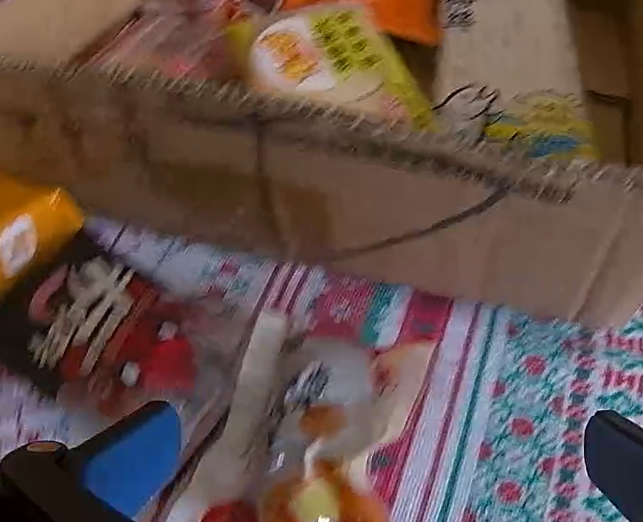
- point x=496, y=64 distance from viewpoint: 24.6 centimeters
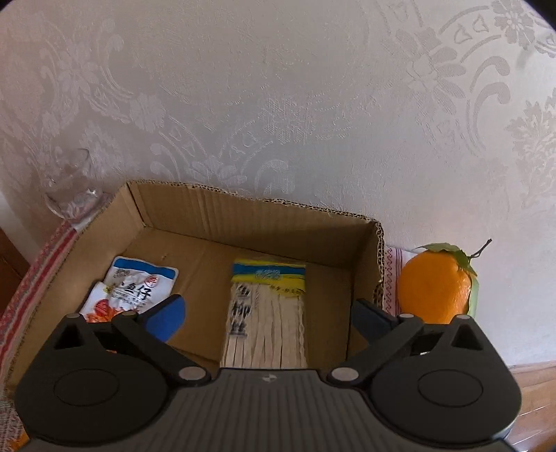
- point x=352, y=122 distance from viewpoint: 18.5 centimeters
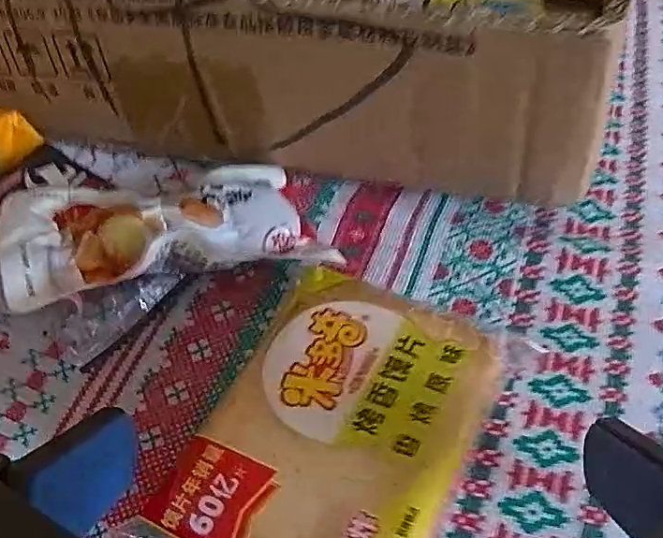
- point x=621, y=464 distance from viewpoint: 11.4 centimeters
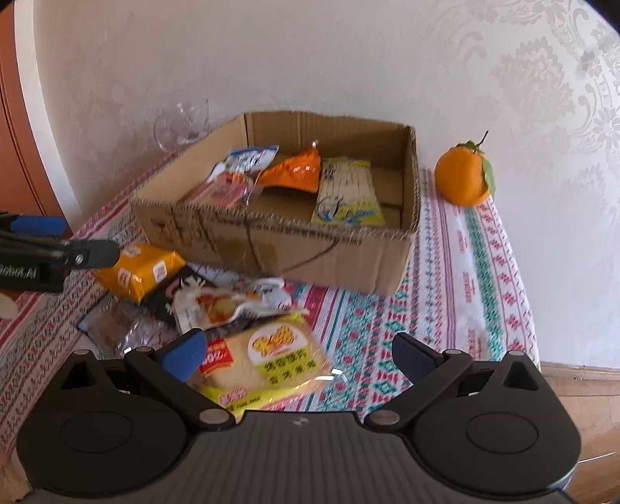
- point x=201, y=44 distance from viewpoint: 35.7 centimeters
